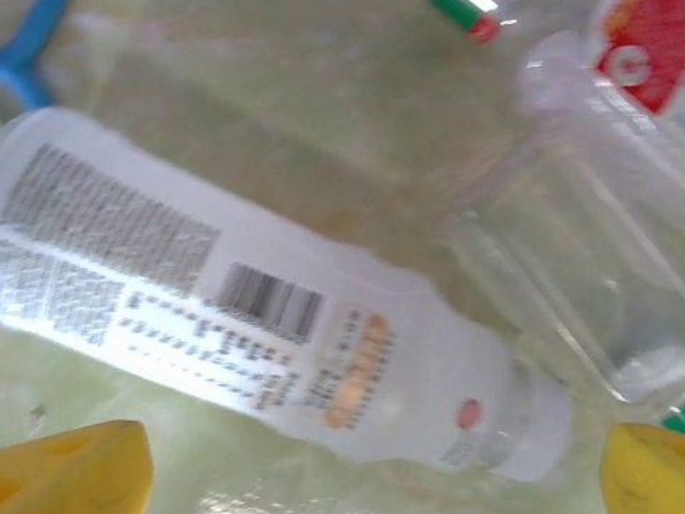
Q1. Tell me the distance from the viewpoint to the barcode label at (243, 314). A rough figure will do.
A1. about 156 mm

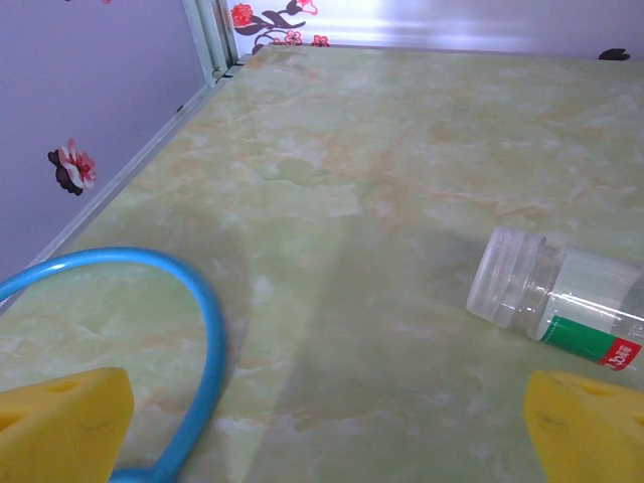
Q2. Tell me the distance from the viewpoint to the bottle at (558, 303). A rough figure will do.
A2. about 145 mm

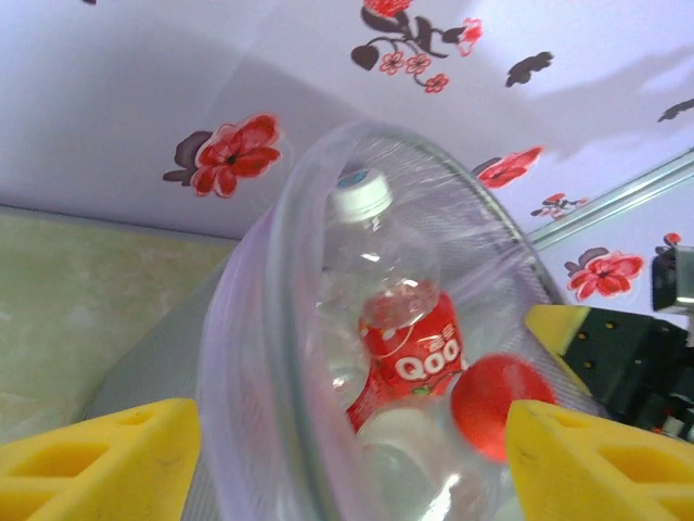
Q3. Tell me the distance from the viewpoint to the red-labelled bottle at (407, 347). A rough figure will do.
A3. about 244 mm

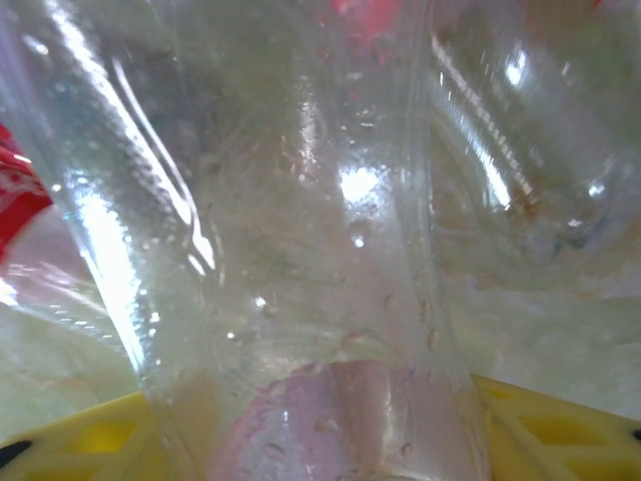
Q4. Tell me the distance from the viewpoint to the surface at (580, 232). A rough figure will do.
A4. about 197 mm

